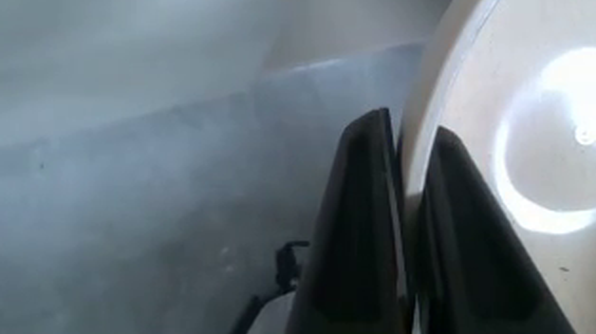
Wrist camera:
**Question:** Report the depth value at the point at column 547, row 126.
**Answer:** The camera is 18.1 cm from the point at column 547, row 126.

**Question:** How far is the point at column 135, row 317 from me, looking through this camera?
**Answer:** 88.1 cm.

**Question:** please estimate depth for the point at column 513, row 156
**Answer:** Maybe 18.2 cm.

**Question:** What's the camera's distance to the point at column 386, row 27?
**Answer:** About 93.0 cm from the camera.

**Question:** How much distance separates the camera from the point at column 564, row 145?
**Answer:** The camera is 18.4 cm from the point at column 564, row 145.

